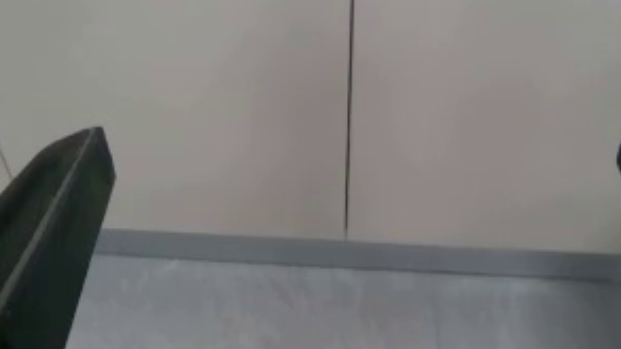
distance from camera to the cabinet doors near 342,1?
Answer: 26 in
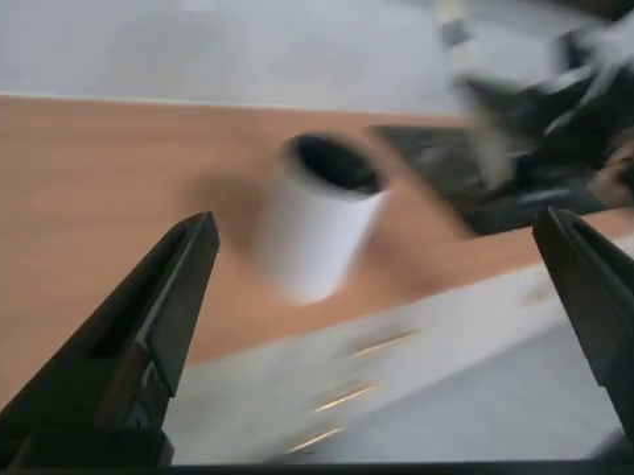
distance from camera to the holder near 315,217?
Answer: 22 in
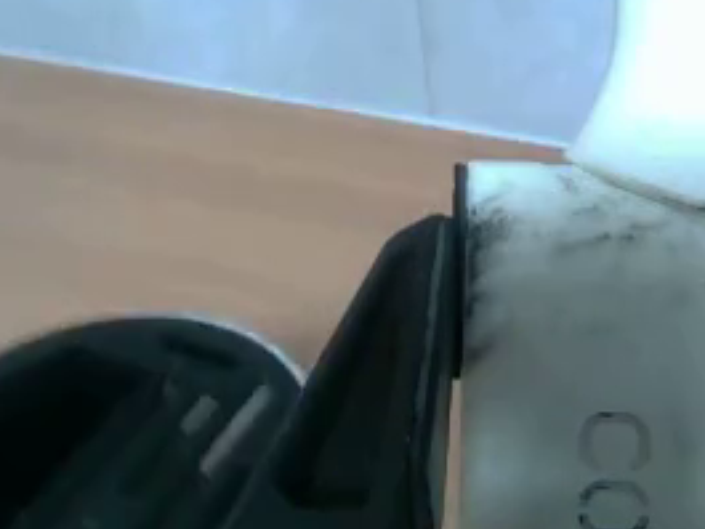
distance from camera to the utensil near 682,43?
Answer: 5 in
